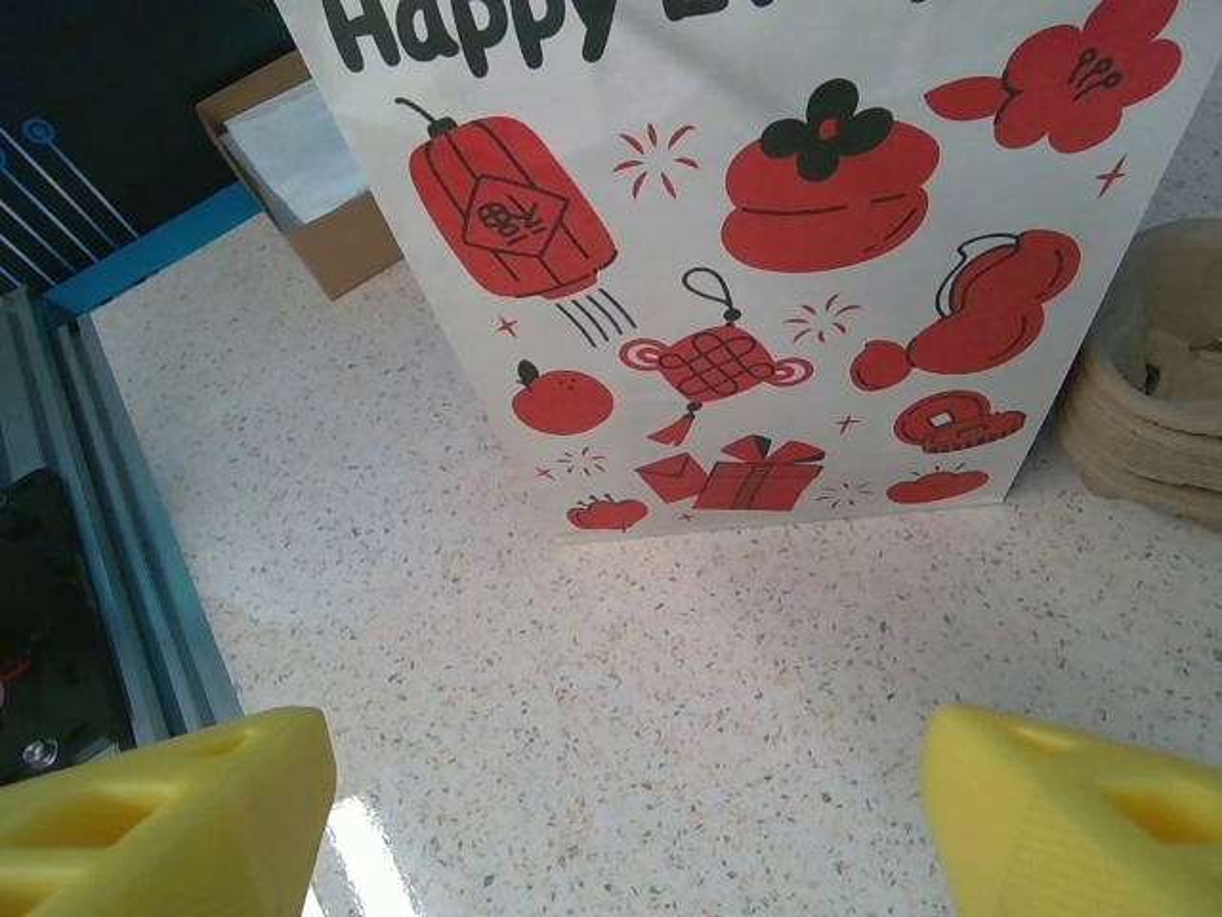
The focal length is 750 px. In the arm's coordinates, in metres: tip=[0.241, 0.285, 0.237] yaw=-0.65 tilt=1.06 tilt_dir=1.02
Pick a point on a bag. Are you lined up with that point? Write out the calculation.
Bag: at (764, 251)
Going straight down, the gripper lands at: (730, 890)
Error right in the image ≈ 0.033 m
Error up in the image ≈ 0.145 m
Image right, in the arm's axes = (cos(yaw), sin(yaw)) = (cos(-0.65), sin(-0.65)) = (0.796, -0.605)
Image up, in the arm's axes = (-sin(yaw), cos(yaw)) = (0.605, 0.796)
Move = error right · image right + error up · image up = 0.033 · (0.796, -0.605) + 0.145 · (0.605, 0.796) = (0.114, 0.095) m
New position = tip + move = (0.241, 0.285) + (0.114, 0.095) = (0.355, 0.380) m
Length of the move = √(0.114² + 0.095²) = 0.148 m
Lined up (within 0.02 m)? 0.148 ≥ 0.02, so no
